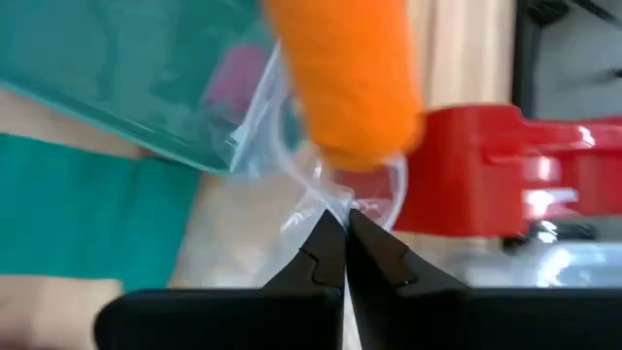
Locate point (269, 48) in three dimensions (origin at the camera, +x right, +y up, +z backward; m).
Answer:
(-0.037, 0.120, -0.299)

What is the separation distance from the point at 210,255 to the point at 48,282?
11.8cm

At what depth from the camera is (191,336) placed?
3.5 cm

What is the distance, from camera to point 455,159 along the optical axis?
0.19 meters

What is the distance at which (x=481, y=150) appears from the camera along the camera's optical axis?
18.8 centimetres

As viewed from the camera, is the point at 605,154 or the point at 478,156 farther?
the point at 605,154

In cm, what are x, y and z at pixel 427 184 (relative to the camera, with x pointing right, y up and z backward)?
(7.8, -0.7, -20.7)

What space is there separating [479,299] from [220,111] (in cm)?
27.3

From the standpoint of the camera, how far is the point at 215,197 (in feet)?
0.93

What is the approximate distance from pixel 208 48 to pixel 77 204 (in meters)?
0.17

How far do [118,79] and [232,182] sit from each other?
0.13m

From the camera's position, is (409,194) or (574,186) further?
(574,186)

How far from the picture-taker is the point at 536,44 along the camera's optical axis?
45.4 cm

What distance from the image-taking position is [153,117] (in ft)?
0.86

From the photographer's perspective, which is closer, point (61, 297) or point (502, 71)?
point (61, 297)

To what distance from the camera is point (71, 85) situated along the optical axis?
0.792ft

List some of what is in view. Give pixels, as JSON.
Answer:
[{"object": "bandage", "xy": [346, 79]}, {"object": "thin clear plastic film", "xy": [334, 198]}]

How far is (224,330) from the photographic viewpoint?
0.113ft
